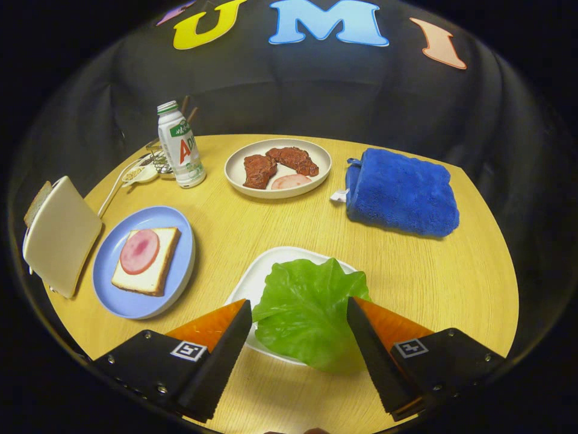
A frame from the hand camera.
**How far away from the viewer does the spot at <393, 264> sit (mm)? Format: JSON**
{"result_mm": 219}

**When you look at this photo, can you tell me which of the two, the white plate @ <277, 167> or the folded blue towel @ <400, 192>, is positioned farther away from the camera that took it? Format: JSON**
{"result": "white plate"}

**Give the depth of the small dish @ <138, 173> relative to the camera. Use mm. Format: JSON**
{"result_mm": 411}

**Is the green lettuce leaf @ <301, 307> set back farther from the camera than the white bottle @ <180, 144>? Format: JSON**
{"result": false}

**Straight-line distance, the white plate @ <277, 167> to the small dish @ <138, 173> (mm)? Format: JSON**
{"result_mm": 390}

**How far is the spot at <393, 264> from the spot at <184, 284> (mm)? Format: JSON**
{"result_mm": 255}

**Let me know the depth of the spot at <345, 139>. Use mm. Format: JSON**
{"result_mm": 570}

